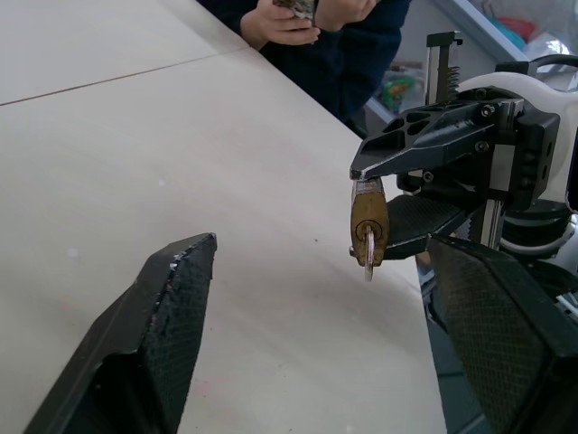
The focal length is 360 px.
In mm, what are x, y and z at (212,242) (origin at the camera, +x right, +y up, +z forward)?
(-22, -7, 103)

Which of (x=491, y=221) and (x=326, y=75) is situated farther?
(x=326, y=75)

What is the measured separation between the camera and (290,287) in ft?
0.87

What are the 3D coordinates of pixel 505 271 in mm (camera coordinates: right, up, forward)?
(43, -11, 71)

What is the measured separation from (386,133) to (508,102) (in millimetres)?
56

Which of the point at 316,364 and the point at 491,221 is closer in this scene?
the point at 491,221

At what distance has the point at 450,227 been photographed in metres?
0.14

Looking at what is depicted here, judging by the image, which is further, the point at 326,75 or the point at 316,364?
the point at 326,75

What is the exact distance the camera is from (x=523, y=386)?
0.201 feet

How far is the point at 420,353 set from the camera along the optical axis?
31.8cm

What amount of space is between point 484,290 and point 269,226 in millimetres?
239

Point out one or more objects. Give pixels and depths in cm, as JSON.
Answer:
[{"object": "key", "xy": [369, 258], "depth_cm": 11.2}]

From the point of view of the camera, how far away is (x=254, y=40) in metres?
0.67

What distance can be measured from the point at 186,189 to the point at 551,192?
227 mm

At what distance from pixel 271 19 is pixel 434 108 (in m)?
0.53

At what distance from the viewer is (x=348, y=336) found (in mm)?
269

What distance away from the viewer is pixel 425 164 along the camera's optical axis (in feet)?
0.39

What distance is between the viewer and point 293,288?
10.50 inches
